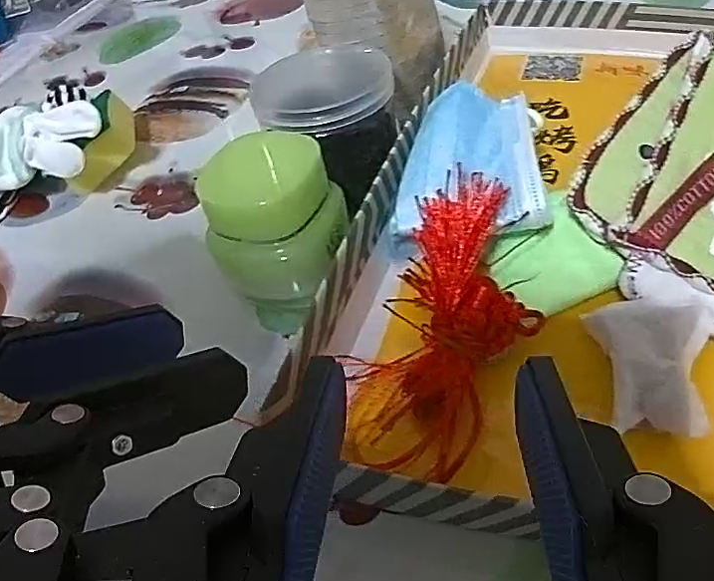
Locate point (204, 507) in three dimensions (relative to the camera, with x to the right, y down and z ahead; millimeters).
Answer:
(-22, 31, 82)

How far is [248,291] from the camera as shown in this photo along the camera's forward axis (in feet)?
0.841

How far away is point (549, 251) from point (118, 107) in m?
0.280

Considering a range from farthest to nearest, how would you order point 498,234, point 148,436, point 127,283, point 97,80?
point 97,80 → point 127,283 → point 498,234 → point 148,436

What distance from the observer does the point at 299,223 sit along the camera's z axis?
0.231 meters

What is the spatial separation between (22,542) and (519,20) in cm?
40.0

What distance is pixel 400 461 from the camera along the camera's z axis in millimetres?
203

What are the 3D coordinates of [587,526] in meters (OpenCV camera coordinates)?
(0.030, 0.033, 0.075)

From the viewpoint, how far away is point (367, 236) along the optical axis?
9.83 inches

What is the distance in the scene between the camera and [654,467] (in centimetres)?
17.7

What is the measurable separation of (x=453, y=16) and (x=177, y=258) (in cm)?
29.7

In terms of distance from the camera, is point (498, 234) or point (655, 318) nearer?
point (655, 318)

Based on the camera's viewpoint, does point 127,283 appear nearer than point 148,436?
No

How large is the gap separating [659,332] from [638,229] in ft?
0.125

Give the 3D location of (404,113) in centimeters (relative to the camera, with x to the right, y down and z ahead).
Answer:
(2.4, -9.3, 31.2)

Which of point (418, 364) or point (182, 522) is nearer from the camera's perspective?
point (182, 522)

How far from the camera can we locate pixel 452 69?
0.333 metres

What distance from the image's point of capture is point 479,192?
0.730ft

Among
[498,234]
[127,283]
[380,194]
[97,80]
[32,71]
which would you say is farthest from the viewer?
[32,71]

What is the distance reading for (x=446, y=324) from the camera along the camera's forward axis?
0.211 m

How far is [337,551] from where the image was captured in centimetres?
18.8

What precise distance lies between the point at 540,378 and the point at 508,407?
0.099m

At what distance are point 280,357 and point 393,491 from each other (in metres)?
0.089
